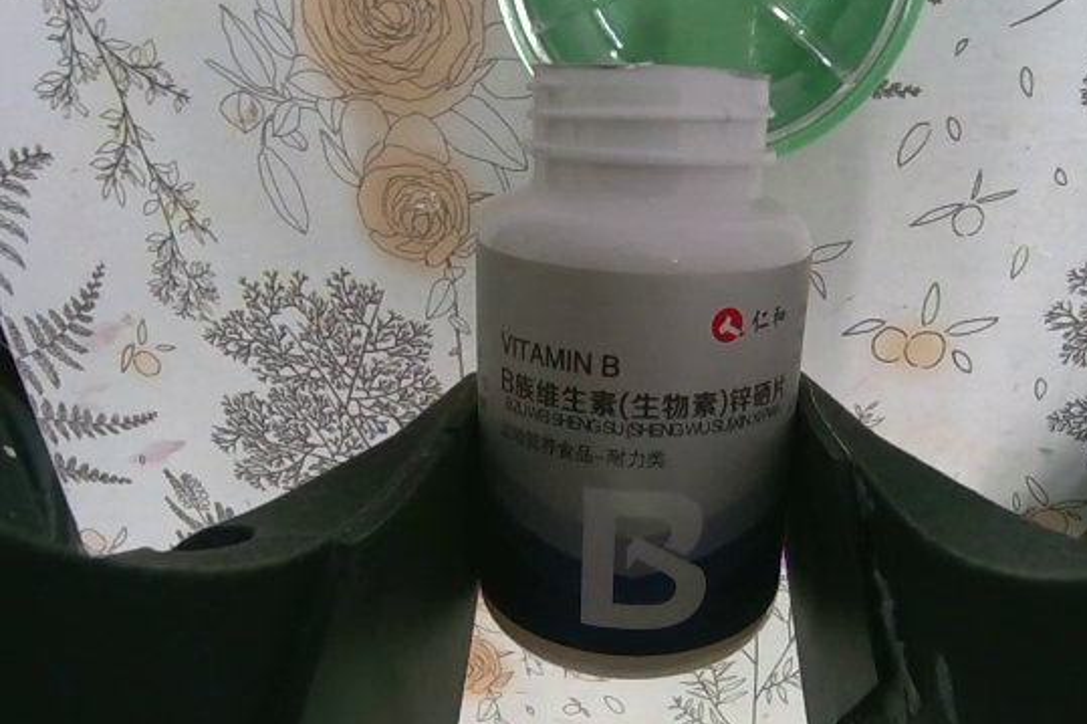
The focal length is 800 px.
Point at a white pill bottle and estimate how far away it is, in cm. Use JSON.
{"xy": [642, 317], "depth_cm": 9.9}
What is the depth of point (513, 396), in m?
0.108
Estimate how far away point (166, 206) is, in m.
0.182
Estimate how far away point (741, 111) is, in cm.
10.3
